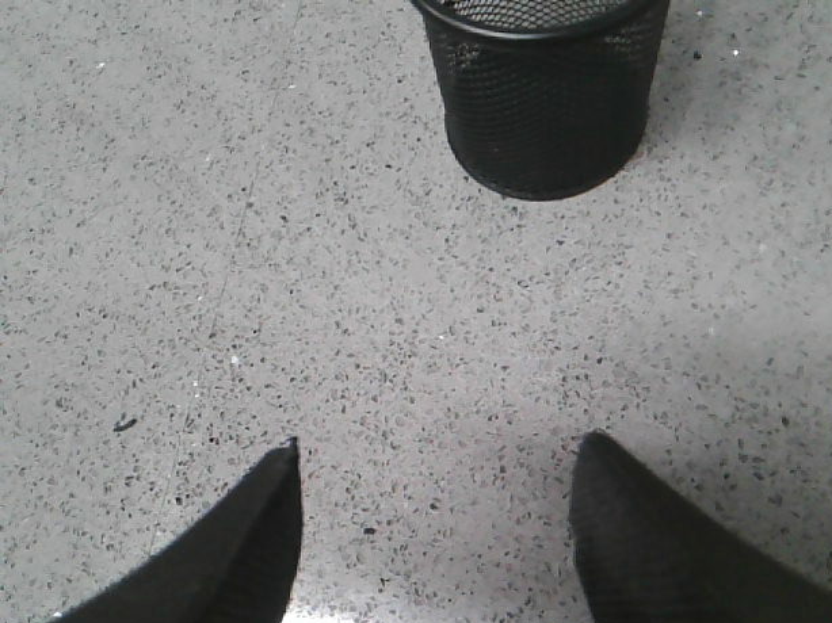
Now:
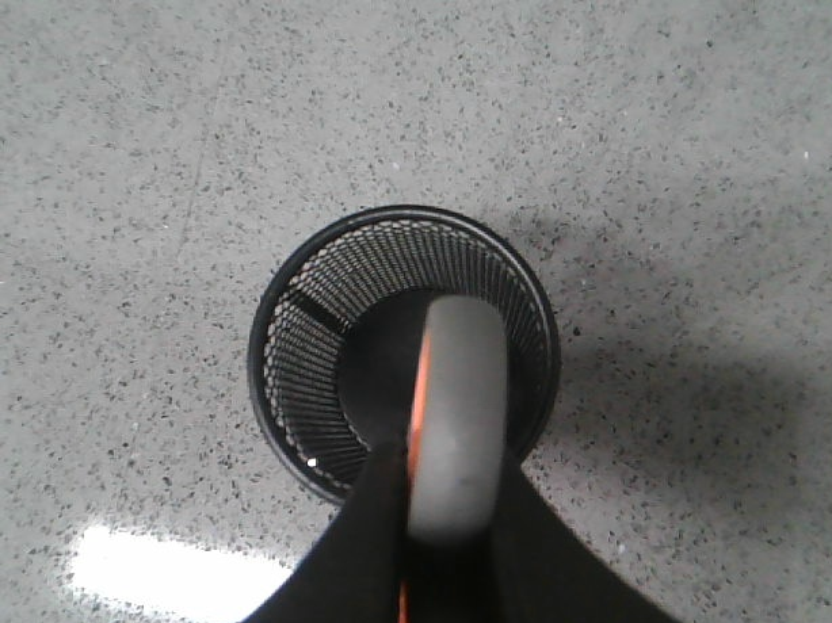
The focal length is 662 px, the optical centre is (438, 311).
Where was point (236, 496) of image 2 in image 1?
[351, 229]
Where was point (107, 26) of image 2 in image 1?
out of view
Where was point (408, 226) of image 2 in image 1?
out of view
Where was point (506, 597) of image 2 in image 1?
on the gripper
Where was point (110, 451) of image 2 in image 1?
[228, 197]
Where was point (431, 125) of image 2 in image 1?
out of view
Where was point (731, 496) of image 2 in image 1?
out of view
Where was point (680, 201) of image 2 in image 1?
out of view
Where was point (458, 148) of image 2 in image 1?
out of view
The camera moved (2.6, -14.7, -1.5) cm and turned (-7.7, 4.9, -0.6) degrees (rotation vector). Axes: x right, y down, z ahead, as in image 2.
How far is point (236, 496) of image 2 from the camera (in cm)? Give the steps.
In image 1: (351, 229)
Lens distortion: small
Corrected for the turn = (351, 229) rotated by (7.7, -4.9, 0.6) degrees = (291, 133)
Disparity in y = 133 - 496 = -363 px
Pixels from centre = 133 - 311 = -178 px
Depth = (focal length · move down - pixels from centre · move ahead) / disparity = (662 · (-14.7) - (-178) · (-1.5)) / (-363) = (-9731.4 - 267) / (-363) = -9998.4 / (-363) = 27.5 cm
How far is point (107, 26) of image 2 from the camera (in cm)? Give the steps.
In image 1: out of view, so can't triangulate
Depth ≈ 32.6 cm
